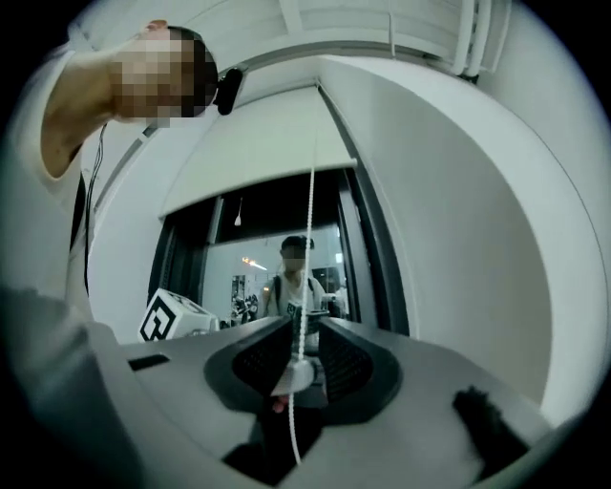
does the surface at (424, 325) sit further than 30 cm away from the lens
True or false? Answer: False.
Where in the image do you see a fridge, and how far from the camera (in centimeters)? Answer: Not in the image.
